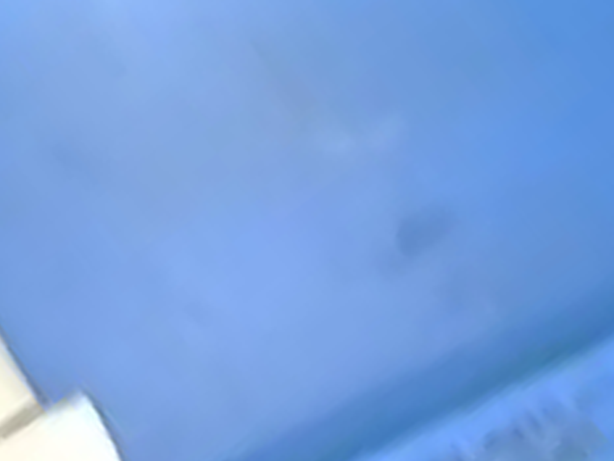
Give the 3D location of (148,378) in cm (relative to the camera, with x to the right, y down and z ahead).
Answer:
(-2.5, 2.3, 29.6)

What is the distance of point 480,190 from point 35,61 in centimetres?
7.5

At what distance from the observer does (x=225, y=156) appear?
31.0 cm

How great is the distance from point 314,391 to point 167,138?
0.158 feet

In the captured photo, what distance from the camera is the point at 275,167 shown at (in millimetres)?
309

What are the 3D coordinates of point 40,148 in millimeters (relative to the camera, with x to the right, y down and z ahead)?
(-43, -13, 307)

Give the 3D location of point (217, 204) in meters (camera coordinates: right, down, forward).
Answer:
(-0.014, -0.004, 0.307)

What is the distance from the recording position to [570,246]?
1.011 feet

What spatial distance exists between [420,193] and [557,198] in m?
0.02

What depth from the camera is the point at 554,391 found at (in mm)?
270

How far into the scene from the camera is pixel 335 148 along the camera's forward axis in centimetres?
31.1

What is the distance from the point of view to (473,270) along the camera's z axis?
305 millimetres

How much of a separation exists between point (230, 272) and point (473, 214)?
4.0cm

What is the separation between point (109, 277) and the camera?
0.30 metres

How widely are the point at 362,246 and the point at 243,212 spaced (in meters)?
0.02

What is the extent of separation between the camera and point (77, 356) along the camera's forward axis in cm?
29.6

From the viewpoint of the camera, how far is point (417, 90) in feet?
1.03

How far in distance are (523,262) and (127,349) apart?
0.06 m
